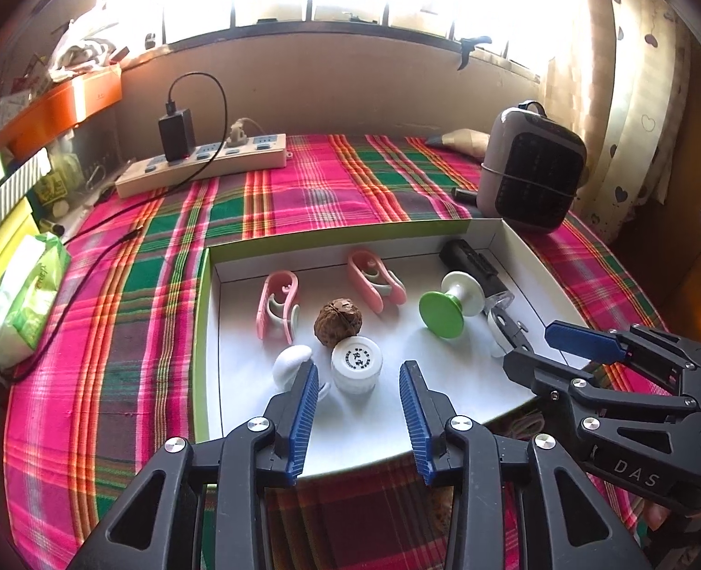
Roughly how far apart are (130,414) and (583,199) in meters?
0.661

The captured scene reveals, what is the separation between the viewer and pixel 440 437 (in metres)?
0.071

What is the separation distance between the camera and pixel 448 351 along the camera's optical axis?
0.560 feet

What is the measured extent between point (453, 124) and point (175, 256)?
0.578 metres

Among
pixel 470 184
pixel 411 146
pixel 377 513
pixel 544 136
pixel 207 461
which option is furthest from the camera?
pixel 411 146

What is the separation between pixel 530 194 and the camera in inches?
9.59

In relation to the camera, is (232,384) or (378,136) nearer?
(232,384)

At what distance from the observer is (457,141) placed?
0.423 meters

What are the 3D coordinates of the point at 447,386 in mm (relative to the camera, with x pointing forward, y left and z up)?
(154, -57, -60)

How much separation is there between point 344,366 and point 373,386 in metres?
0.024

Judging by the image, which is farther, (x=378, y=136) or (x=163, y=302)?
(x=378, y=136)

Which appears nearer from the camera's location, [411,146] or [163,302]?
[163,302]

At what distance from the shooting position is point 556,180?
22.5cm

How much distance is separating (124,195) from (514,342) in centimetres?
46.9

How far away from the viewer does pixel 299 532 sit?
0.096m

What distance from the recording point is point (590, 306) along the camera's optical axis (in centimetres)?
21.1

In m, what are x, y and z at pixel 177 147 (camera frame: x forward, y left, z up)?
(0.297, 0.231, 0.185)

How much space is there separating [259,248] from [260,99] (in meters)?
0.411

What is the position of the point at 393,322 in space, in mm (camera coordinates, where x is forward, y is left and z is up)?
(183, -28, -24)

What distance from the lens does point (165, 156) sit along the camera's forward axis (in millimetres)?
299

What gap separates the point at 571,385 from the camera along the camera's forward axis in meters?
0.088

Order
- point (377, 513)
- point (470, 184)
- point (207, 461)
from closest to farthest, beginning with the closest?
point (207, 461) → point (377, 513) → point (470, 184)

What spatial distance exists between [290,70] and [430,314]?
1.617 feet
